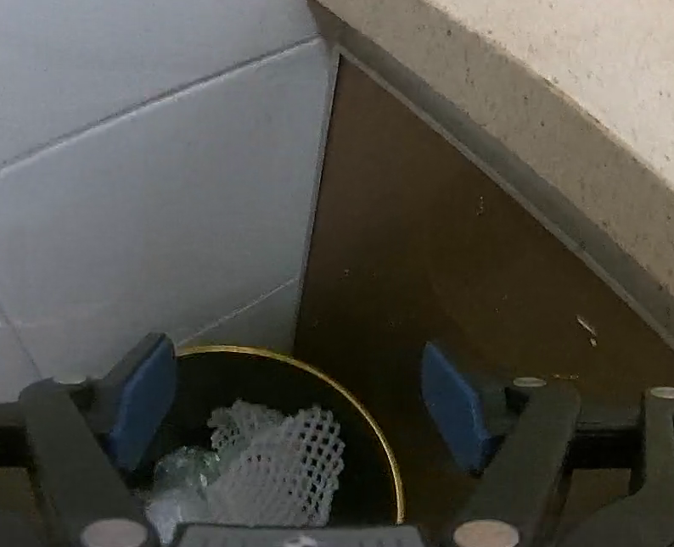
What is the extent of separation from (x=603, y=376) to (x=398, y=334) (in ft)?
0.60

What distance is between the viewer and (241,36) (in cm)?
30.6

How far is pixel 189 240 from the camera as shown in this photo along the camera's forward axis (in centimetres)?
40.4

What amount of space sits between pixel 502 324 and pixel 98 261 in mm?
239

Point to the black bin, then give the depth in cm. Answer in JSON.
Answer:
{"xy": [379, 449], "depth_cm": 41.8}

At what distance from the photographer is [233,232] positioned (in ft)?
1.41

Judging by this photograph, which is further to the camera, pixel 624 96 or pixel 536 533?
pixel 624 96

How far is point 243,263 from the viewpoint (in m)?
0.47

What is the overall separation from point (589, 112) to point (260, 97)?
0.644 feet

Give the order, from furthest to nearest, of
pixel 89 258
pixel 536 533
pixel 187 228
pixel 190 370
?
pixel 190 370 → pixel 187 228 → pixel 89 258 → pixel 536 533

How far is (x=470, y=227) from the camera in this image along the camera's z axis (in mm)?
334

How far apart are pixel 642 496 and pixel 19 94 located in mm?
269

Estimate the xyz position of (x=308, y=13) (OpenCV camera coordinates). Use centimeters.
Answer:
(-1.4, -14.0, 32.3)

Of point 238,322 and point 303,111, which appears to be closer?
point 303,111

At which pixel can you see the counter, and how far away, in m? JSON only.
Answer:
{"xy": [592, 87], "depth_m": 0.223}

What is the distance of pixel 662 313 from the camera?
25.2cm

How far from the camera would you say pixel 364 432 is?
16.90 inches

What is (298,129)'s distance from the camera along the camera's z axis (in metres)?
0.39

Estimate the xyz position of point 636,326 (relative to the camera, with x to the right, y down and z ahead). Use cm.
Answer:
(13.6, 2.7, 26.7)

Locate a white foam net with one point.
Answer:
(286,458)
